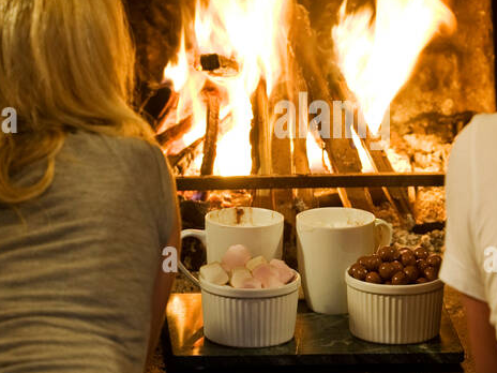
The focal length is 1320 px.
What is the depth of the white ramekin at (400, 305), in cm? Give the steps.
Edge pixels: (347, 308), (442, 308)
Real size: about 16.1 cm
Apparent size = 442 - 347 = 95 px
Distance from the camera = focal length * real size / apparent size = 1320 * 16.1 / 95 = 223.7 cm
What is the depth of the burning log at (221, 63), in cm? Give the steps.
Edge pixels: (198, 63), (239, 66)
Real size: about 9.3 cm
Apparent size = sqrt((239 - 198)^2 + (66 - 63)^2) = 41 px
Distance from the camera = focal length * real size / apparent size = 1320 * 9.3 / 41 = 299.4 cm
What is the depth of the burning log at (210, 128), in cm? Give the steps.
Edge pixels: (211, 81), (209, 176)
Real size: about 21.1 cm
Apparent size = sqrt((211 - 209)^2 + (176 - 81)^2) = 95 px
Distance from the camera = focal length * real size / apparent size = 1320 * 21.1 / 95 = 293.2 cm
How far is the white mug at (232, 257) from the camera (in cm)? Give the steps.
Edge pixels: (182, 270), (292, 270)
Real size: about 19.3 cm
Apparent size = 292 - 182 = 110 px
Distance from the camera = focal length * real size / apparent size = 1320 * 19.3 / 110 = 231.6 cm
